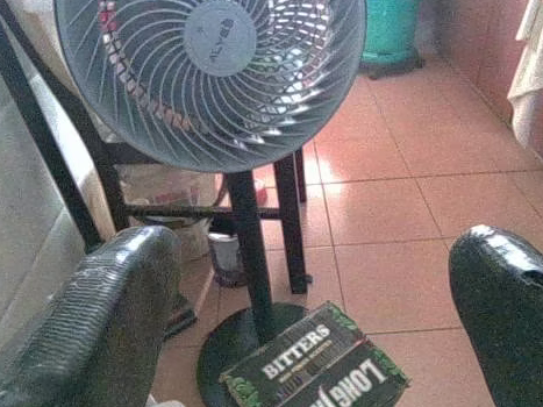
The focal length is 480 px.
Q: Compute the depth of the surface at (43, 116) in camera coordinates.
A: Approximately 0.798 metres
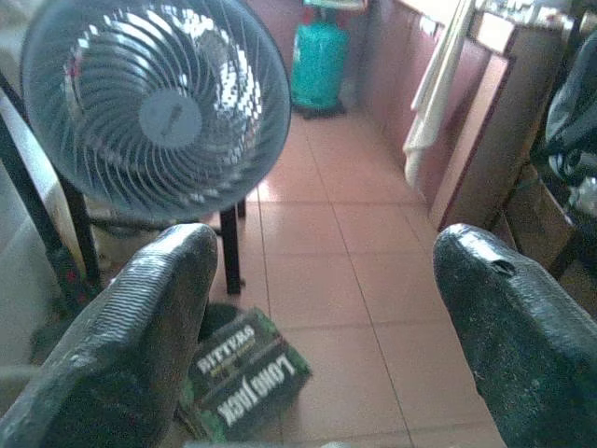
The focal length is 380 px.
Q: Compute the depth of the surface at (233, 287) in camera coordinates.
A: Approximately 0.989 metres
